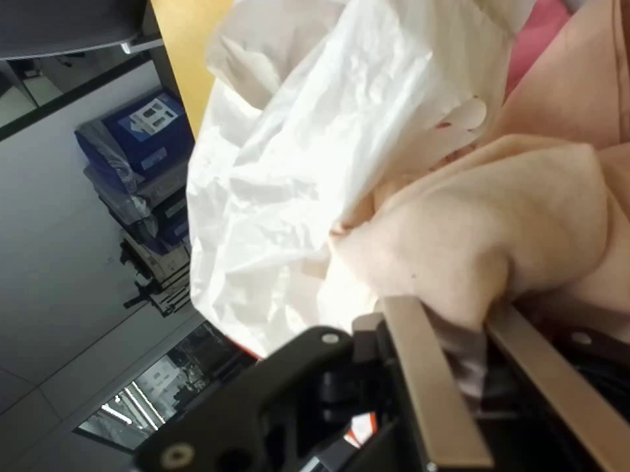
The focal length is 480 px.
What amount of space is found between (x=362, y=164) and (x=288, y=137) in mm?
27

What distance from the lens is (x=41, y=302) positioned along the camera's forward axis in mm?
4340

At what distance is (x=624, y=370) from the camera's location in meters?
0.11

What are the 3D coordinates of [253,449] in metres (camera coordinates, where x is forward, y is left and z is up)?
(0.082, 0.010, -0.036)

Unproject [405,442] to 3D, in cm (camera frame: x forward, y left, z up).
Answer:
(8.5, -1.6, -3.7)

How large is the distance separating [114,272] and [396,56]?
194.88 inches

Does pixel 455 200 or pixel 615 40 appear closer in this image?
pixel 455 200

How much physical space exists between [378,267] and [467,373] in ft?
0.11

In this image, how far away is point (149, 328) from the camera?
5.30 metres

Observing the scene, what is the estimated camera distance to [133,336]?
17.311 ft

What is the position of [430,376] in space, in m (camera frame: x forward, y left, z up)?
(0.095, -0.023, -0.028)

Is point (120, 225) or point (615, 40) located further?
point (120, 225)

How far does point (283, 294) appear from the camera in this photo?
21.7 centimetres

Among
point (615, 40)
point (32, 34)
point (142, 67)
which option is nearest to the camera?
point (615, 40)

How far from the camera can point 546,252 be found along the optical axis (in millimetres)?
113

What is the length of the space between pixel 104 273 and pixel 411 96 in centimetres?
490.3

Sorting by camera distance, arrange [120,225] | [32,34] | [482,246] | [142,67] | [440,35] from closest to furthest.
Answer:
[482,246], [440,35], [32,34], [142,67], [120,225]

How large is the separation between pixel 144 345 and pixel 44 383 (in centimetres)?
104.1

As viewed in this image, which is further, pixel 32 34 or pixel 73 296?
pixel 73 296

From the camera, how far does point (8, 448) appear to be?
194.84 inches

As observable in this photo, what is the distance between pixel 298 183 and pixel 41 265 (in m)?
4.51

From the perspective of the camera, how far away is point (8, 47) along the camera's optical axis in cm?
67.0

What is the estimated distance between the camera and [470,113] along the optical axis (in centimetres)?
15.3
